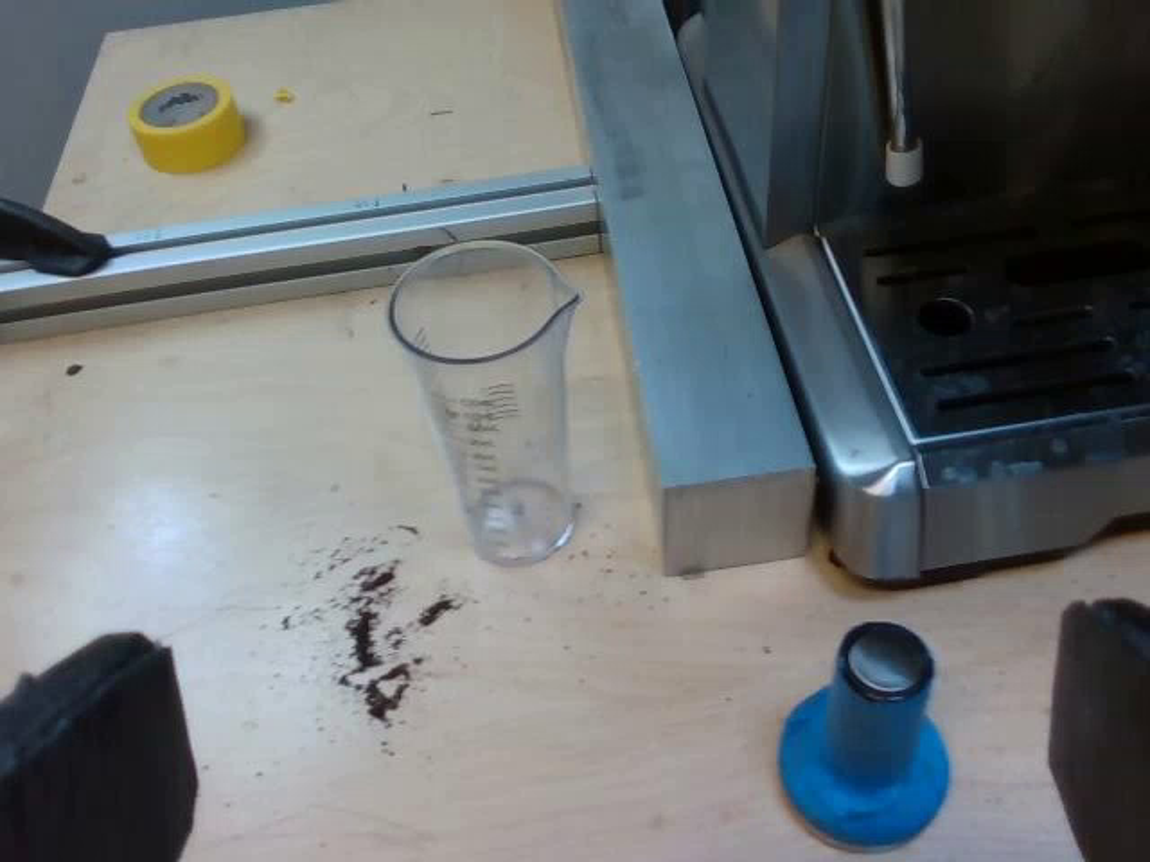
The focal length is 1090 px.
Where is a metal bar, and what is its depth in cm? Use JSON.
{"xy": [699, 360], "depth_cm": 38.9}
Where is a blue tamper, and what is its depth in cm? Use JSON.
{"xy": [863, 737], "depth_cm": 29.6}
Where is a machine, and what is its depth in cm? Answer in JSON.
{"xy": [978, 360], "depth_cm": 37.1}
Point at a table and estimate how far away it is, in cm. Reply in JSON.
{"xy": [180, 503], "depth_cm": 43.5}
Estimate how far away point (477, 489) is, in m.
0.362
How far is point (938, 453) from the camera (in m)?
0.348
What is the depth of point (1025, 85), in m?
0.396
